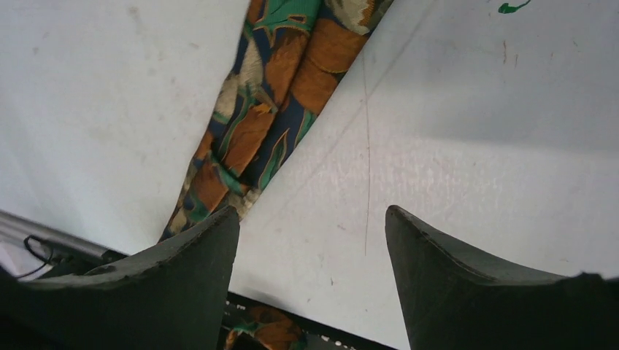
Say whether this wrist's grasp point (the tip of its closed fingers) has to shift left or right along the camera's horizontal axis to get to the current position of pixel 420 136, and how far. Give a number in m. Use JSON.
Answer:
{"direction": "right", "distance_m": 0.062}

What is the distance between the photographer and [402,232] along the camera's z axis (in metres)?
0.12

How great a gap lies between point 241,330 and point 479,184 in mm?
243

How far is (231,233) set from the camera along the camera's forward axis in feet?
0.45

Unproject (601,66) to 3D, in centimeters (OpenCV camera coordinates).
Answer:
(12.2, -4.6, 13.1)

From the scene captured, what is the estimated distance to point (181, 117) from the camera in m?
0.25

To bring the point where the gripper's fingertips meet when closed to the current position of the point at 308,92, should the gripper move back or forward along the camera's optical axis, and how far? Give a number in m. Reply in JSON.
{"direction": "forward", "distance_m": 0.038}

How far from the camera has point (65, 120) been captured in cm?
33.1

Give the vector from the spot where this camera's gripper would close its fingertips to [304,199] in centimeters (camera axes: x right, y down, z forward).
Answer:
(-0.5, 0.0, 8.5)

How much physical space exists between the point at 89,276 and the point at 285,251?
0.20 m

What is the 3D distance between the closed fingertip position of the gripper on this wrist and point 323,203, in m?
0.08

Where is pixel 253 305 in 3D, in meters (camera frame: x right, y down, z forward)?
(-0.061, 0.135, 0.326)

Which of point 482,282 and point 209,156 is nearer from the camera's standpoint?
point 482,282

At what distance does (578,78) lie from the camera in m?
0.14

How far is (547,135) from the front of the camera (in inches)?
5.91

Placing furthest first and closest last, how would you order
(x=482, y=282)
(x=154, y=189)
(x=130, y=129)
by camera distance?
(x=154, y=189), (x=130, y=129), (x=482, y=282)

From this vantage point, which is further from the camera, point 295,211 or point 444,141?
point 295,211

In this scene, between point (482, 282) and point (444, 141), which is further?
point (444, 141)

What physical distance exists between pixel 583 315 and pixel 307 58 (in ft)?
0.54

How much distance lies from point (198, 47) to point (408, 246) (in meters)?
0.19

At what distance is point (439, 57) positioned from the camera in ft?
0.51

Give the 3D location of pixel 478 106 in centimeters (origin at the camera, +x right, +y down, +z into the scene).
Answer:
(8.4, -3.5, 15.8)

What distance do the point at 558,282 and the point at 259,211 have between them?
230mm

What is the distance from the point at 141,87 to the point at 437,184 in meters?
0.24

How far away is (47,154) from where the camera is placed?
38.2 centimetres

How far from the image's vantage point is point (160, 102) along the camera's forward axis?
255 millimetres

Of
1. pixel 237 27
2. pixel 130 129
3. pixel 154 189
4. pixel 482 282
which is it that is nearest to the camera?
pixel 482 282
